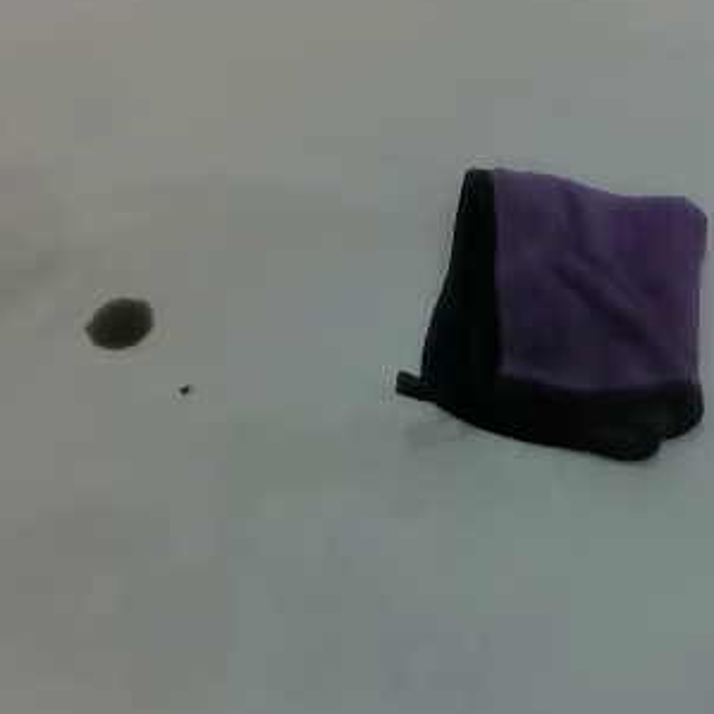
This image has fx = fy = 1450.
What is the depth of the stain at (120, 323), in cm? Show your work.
Actual size ≈ 2.7 cm
Endpoints: (87, 323), (154, 323)
Size in pixels = 154 - 87 = 67 px
Depth = focal length · actual size / size in pixels = 1450 · 2.7 / 67 = 58.4 cm
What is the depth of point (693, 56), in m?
0.68
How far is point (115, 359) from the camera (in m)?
0.59
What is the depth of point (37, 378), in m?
0.58
